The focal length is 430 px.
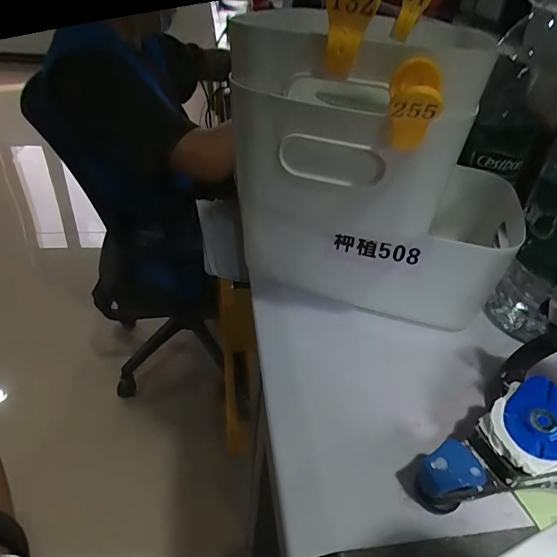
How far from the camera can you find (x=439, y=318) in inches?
18.29

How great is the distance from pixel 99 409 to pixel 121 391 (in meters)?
0.08

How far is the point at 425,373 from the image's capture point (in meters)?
0.43

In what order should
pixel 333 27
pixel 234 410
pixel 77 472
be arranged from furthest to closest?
pixel 77 472 > pixel 234 410 > pixel 333 27

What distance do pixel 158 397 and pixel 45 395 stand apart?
12.58 inches

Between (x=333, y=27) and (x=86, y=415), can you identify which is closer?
(x=333, y=27)

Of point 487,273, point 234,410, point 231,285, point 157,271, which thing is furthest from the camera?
point 157,271

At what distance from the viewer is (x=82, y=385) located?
1.30 m

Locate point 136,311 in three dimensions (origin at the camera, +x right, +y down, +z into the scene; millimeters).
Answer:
(-385, 91, 1170)

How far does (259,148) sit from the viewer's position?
0.35m

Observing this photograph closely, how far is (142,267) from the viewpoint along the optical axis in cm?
103.7

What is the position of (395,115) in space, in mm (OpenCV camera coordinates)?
(76, -105, 279)

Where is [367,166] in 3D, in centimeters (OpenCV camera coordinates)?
(6.8, -8.6, 33.1)

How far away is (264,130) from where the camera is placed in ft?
1.11

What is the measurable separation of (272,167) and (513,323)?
33.8 cm

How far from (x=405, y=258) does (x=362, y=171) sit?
0.12 meters

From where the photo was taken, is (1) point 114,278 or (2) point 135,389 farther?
(2) point 135,389

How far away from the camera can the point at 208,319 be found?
1.39 meters

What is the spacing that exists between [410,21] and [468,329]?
0.37m

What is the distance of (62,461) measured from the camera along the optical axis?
1.23 metres

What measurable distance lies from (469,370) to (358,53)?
0.31 meters

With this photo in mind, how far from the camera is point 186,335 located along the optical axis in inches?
54.92

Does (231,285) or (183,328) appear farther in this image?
(183,328)
